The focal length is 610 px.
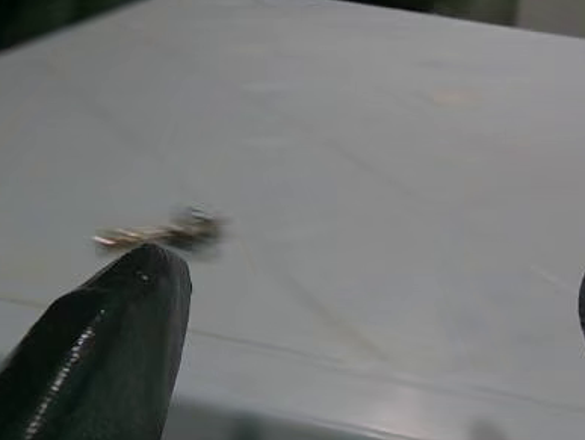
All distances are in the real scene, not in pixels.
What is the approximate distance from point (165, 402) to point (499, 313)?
0.186 m

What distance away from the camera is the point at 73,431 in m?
0.062

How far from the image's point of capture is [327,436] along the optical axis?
0.628 ft

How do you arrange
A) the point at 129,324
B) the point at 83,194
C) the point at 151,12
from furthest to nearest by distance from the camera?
the point at 151,12 > the point at 83,194 > the point at 129,324

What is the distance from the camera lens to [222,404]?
0.659ft

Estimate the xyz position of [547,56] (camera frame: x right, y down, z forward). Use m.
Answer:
(0.341, -0.218, 0.802)

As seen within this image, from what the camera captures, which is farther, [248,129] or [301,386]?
[248,129]

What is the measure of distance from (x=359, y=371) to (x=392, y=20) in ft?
2.338

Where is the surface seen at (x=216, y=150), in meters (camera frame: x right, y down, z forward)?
(-0.046, -0.042, 0.379)

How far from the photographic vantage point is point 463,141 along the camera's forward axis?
0.420m

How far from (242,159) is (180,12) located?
494mm

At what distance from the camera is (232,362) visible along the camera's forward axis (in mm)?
218

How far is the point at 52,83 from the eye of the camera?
46.8 centimetres

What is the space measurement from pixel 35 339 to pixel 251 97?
415 millimetres

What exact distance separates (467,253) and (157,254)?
0.218m

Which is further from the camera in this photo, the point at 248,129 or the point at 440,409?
the point at 248,129

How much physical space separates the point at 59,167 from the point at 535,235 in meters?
0.258

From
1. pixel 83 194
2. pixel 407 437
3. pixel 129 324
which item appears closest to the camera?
pixel 129 324

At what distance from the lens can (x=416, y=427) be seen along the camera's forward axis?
0.194 meters

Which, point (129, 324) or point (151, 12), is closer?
point (129, 324)

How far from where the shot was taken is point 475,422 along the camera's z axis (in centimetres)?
19.5

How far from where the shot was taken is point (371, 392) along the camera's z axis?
207 mm

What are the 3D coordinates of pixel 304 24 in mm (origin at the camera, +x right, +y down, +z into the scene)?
(16, -253, 807)
